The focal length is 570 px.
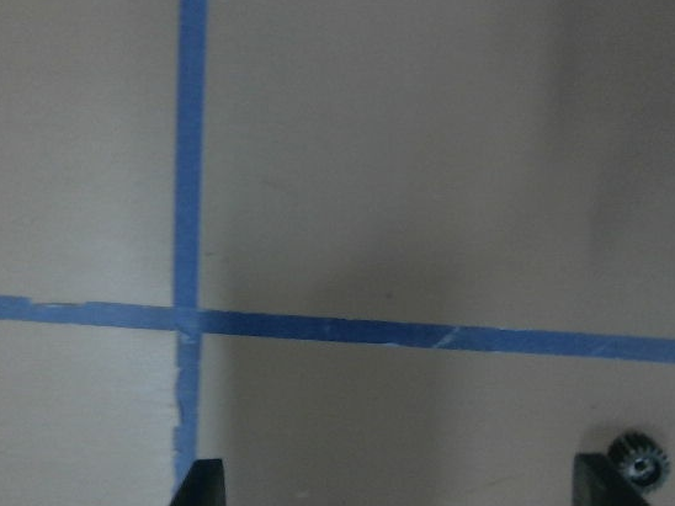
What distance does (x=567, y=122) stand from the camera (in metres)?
0.201

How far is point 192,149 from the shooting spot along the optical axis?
0.208 m

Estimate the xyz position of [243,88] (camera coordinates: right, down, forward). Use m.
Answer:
(-0.033, -0.059, 0.204)

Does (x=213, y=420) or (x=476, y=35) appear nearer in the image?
(x=476, y=35)

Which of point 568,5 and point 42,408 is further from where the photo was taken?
point 42,408

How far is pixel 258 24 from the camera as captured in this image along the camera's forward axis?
20.0 cm

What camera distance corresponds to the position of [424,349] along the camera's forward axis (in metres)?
0.215

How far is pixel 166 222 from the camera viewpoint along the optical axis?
0.698 feet

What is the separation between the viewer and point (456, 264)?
0.210m

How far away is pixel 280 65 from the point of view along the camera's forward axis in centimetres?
20.2

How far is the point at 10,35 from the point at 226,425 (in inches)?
6.39

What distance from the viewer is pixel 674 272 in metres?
0.207

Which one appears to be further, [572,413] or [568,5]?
[572,413]

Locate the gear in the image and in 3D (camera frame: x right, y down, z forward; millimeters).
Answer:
(636,456), at (114, 78, 213)

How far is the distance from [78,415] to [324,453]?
9.8cm

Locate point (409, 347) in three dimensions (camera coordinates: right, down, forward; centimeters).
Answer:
(2.7, 3.6, 21.5)

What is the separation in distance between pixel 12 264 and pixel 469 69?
0.183m

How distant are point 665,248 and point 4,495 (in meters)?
0.276
